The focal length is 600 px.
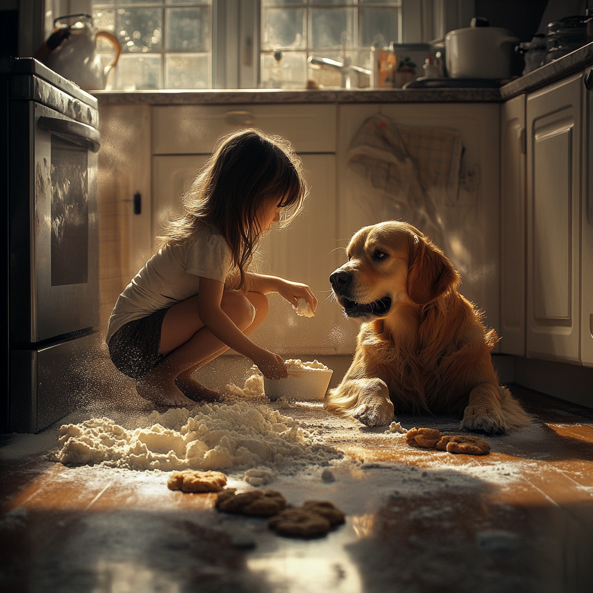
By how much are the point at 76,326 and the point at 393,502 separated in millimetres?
1231

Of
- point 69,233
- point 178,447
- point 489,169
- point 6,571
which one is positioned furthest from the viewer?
point 489,169

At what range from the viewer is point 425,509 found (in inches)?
38.9

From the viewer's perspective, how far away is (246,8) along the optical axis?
3.13m

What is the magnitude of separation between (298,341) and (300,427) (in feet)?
3.24

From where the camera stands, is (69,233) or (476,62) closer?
(69,233)

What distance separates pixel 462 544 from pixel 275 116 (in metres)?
2.07

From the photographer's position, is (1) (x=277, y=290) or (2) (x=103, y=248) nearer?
(1) (x=277, y=290)

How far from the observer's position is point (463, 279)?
256cm

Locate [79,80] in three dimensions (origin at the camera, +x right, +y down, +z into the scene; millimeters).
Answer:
(-978, -970, 2701)

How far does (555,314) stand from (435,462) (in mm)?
1112

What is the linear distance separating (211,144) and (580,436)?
5.91 ft

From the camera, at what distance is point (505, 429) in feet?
5.22

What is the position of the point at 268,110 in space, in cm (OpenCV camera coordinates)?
(-12, -79, 256)

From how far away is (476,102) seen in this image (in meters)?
2.54

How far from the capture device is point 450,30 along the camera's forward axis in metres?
3.07

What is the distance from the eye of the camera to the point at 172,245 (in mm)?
1905

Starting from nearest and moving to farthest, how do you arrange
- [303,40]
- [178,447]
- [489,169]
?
[178,447]
[489,169]
[303,40]

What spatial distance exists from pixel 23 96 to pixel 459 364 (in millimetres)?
1425

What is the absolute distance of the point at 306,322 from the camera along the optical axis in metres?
2.59

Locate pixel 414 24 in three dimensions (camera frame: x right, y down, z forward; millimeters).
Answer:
(615, -1418, 3135)

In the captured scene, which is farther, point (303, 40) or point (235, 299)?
point (303, 40)

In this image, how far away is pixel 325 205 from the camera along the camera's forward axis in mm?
2570
